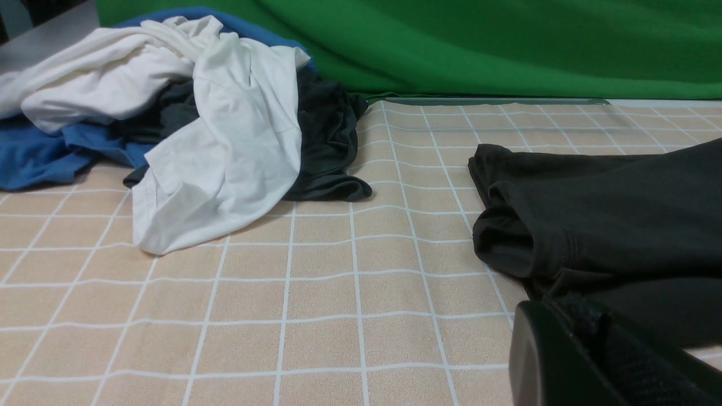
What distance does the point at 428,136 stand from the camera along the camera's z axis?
53.5 cm

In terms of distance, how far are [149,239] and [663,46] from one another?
61.2 cm

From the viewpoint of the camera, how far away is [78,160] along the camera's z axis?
45.6cm

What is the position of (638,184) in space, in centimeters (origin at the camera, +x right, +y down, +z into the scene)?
(21.6, -2.0, 40.2)

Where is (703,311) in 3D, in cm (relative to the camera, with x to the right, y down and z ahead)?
(21.0, 6.3, 31.6)

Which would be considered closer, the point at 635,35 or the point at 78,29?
the point at 635,35

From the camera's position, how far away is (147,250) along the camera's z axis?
1.178 ft

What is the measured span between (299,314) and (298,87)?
0.239 m

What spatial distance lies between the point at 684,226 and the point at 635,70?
0.344m

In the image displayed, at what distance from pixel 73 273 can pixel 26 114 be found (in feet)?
0.733

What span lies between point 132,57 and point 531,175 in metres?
0.376

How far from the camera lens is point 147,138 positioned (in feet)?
1.605

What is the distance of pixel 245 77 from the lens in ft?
1.509

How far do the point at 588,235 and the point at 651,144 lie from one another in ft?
0.903

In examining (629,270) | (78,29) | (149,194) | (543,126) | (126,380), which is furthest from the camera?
(78,29)

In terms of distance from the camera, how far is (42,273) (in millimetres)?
345

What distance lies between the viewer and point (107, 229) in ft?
1.270

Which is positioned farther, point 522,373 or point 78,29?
point 78,29

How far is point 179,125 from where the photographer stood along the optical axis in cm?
44.8

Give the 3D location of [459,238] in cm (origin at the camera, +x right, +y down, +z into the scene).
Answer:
(7.4, 2.3, 39.0)

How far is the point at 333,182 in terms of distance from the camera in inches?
16.81

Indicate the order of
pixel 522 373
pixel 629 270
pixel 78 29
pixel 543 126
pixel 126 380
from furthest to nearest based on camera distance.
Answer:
1. pixel 78 29
2. pixel 543 126
3. pixel 629 270
4. pixel 126 380
5. pixel 522 373

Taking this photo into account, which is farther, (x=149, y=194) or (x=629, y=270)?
(x=149, y=194)
